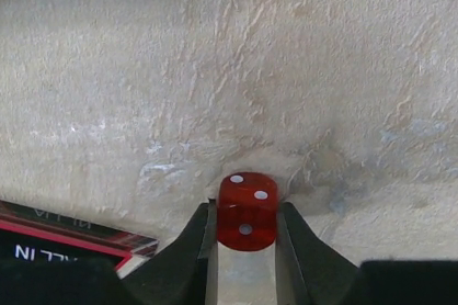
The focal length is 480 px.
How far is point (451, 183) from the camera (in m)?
0.149
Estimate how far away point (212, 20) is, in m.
0.132
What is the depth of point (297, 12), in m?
0.131
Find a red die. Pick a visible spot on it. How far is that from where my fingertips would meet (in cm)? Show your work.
Where the fingertips would meet: at (248, 211), depth: about 14.6 cm
Red die: at (249, 196), depth: about 14.2 cm
Ahead = object depth - fingertip depth = 14.2 - 14.6 = -0.4 cm
Right of the fingertips: about 0.0 cm
Down from the fingertips: about -0.5 cm
Distance = sqrt(ahead^2 + right^2 + down^2) = sqrt((-0.4)^2 + 0.0^2 + (-0.5)^2) = 0.6 cm
